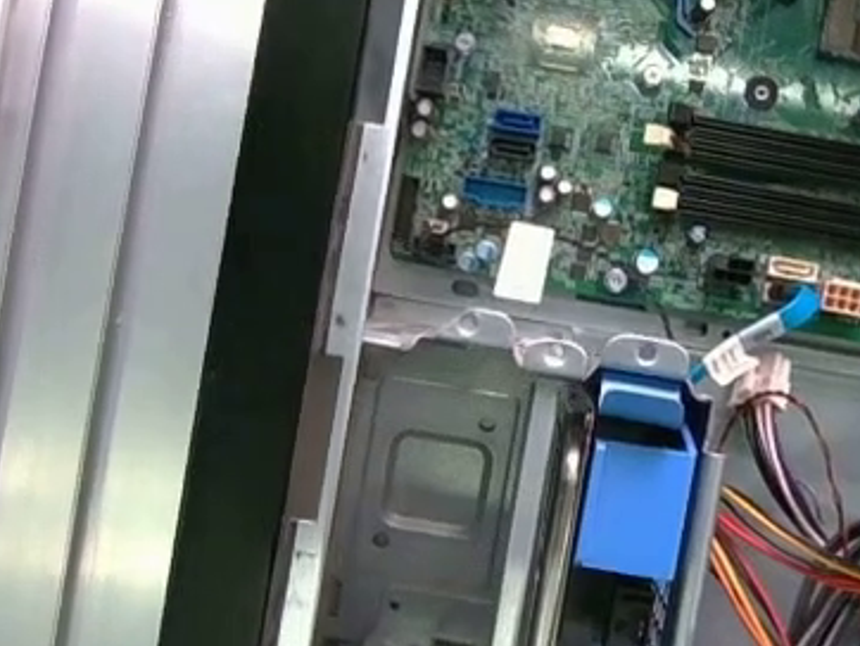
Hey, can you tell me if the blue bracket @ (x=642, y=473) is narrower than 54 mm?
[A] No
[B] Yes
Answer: [B] Yes
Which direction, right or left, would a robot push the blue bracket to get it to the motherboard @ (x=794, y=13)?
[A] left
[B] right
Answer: [B] right
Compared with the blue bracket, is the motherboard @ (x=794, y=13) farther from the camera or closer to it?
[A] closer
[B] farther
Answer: [B] farther
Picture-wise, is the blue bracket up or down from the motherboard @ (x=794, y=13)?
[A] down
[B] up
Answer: [A] down
